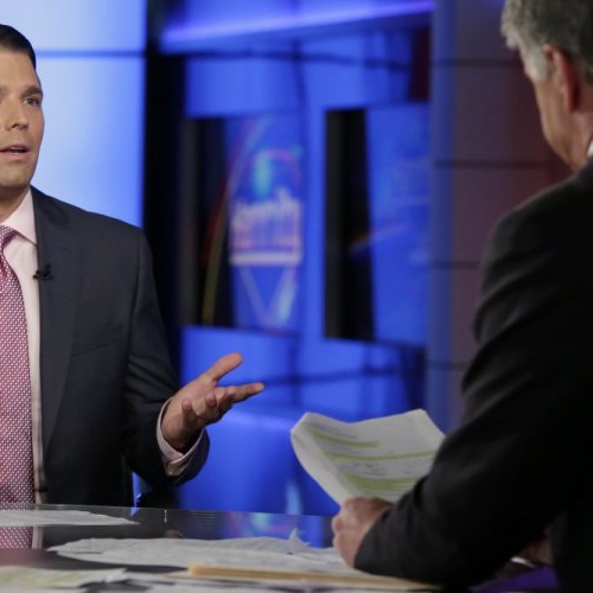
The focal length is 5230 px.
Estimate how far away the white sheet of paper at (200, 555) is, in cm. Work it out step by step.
Opposite edges: (51, 547), (335, 555)
Physical size ~ 34.5 cm
Size in pixels = sqrt((335 - 51)**2 + (555 - 547)**2) = 284 px
Distance from the camera = focal length * physical size / size in pixels = 5230 * 34.5 / 284 = 635.3 cm
